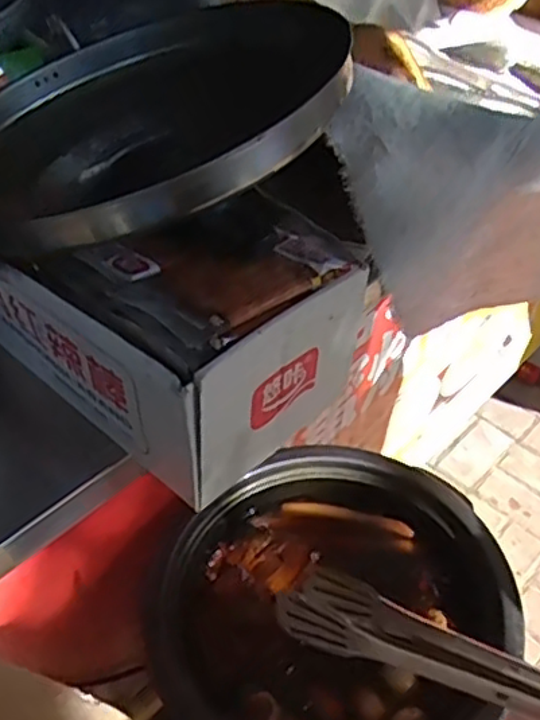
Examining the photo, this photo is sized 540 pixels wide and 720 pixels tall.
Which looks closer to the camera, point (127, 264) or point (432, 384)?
point (127, 264)

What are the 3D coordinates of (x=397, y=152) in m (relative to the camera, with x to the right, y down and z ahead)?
(0.108, -0.174, 0.644)

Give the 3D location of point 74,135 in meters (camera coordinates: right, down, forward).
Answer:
(-0.140, -0.161, 0.566)

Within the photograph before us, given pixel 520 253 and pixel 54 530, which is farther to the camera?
pixel 520 253

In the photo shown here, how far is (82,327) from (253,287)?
0.099m

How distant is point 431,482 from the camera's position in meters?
0.756

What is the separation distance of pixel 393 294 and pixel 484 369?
0.864m

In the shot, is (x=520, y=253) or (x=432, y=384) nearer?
(x=520, y=253)

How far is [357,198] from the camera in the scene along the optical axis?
665 mm

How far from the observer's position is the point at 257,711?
63.2 cm

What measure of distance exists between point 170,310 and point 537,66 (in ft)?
2.384

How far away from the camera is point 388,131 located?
640 mm

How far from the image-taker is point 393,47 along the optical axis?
0.743m

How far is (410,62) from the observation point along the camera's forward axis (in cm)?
74.6

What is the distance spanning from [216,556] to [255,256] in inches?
13.93

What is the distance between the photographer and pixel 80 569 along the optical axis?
0.673 metres

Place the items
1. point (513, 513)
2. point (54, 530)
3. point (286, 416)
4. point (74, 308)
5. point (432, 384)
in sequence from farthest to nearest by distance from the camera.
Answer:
point (513, 513) > point (432, 384) > point (54, 530) > point (286, 416) > point (74, 308)

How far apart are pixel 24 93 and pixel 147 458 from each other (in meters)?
0.294

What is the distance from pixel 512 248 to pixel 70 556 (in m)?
0.474

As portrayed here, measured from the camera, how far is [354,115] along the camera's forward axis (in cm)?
64.8

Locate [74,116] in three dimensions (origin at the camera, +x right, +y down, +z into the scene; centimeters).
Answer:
(-14.2, -17.7, 57.4)

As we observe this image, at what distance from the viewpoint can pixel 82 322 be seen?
440mm

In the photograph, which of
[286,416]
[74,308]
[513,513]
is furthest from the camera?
[513,513]
